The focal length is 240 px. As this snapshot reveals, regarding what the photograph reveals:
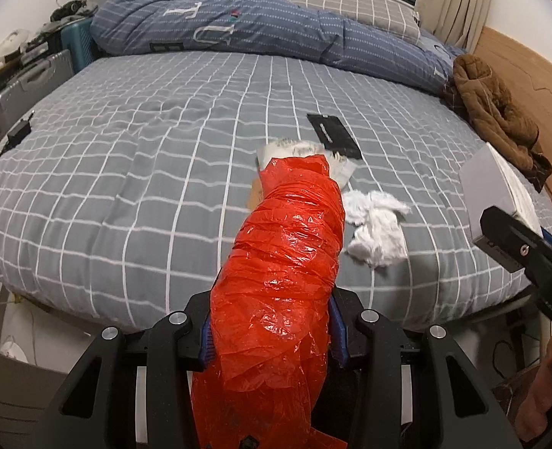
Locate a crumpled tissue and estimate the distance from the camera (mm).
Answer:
(376, 227), 214 mm

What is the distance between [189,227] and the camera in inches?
8.39

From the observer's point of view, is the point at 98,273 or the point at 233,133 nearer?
the point at 98,273

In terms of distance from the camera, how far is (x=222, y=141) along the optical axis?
30.7 cm

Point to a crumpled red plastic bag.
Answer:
(285, 257)

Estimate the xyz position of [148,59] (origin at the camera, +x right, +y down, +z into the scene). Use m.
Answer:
(-0.461, -0.593, 0.604)

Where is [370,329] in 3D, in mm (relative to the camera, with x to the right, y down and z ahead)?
(33, 36, 71)

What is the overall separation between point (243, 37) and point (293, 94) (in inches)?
17.45

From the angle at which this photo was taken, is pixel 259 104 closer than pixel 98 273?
No

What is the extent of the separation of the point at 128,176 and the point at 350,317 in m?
0.28

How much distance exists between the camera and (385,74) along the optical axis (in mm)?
724

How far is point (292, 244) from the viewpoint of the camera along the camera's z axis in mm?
88

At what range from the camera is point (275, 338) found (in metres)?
0.07

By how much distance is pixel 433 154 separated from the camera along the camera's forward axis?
15.61 inches

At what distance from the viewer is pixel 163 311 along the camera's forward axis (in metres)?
0.19

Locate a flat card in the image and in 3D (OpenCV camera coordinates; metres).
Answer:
[333, 134], at (0.093, -0.142, 0.349)

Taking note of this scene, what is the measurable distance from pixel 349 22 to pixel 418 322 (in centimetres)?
95.4

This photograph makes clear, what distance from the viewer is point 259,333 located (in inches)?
2.77

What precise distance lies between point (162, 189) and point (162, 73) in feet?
1.68
